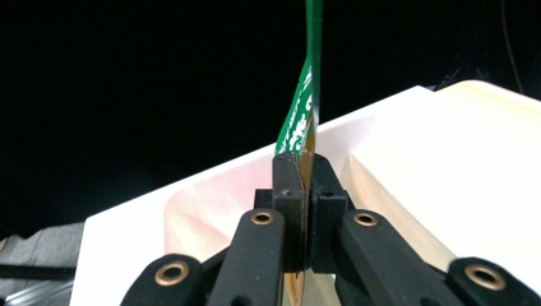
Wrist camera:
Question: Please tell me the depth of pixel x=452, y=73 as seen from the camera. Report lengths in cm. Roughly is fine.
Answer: 112 centimetres

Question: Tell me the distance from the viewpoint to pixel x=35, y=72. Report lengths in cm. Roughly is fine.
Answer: 73 centimetres

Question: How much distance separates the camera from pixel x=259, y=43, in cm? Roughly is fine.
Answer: 81 centimetres

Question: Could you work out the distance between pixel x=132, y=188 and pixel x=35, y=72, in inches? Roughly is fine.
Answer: 19 inches

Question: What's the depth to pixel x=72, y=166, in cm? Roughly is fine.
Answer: 92 centimetres

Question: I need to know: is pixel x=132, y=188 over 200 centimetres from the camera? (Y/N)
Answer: N

